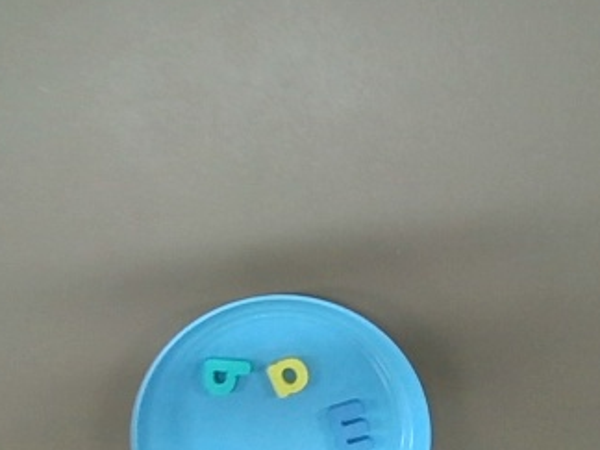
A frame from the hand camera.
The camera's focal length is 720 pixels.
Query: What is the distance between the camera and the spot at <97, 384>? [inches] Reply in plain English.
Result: In camera coordinates, the spot at <97, 384> has a depth of 19.1 inches.
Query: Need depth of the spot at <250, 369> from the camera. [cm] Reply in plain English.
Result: From the viewpoint of this photo, the spot at <250, 369> is 48.1 centimeters away.
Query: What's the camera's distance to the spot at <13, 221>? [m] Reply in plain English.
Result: The spot at <13, 221> lies at roughly 0.472 meters from the camera.
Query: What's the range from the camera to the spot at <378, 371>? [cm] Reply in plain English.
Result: Seen from the camera, the spot at <378, 371> lies at a depth of 48.4 centimeters.
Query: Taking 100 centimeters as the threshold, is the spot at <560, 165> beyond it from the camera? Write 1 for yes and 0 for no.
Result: 0
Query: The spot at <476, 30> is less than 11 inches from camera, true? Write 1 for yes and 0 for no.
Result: 0
